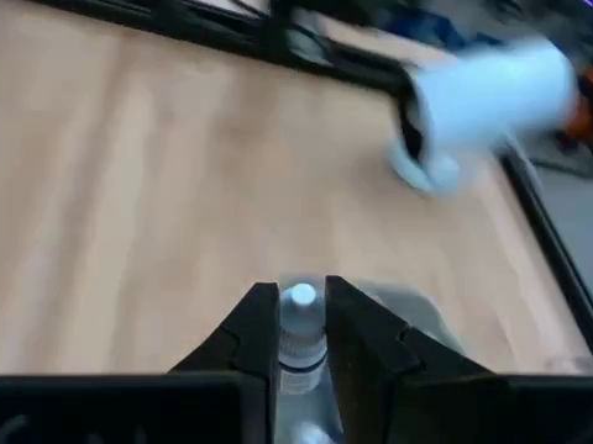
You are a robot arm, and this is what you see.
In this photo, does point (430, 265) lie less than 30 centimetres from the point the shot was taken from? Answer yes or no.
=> no
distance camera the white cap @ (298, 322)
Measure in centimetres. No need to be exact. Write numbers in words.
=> ten centimetres
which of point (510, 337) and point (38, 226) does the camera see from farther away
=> point (510, 337)
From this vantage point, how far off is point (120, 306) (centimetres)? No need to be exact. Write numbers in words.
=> thirty-one centimetres
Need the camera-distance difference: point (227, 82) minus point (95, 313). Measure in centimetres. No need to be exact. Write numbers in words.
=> twenty-two centimetres
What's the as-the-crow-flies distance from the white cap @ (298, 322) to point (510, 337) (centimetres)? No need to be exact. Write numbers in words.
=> forty-two centimetres
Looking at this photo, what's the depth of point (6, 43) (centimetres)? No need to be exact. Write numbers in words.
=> forty-one centimetres
